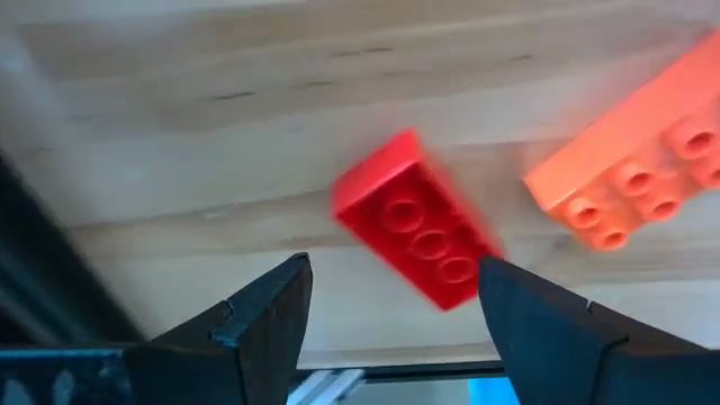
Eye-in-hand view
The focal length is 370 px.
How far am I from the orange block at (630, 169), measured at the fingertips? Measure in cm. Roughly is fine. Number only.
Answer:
7
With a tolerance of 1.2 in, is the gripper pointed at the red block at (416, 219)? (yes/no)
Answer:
Yes
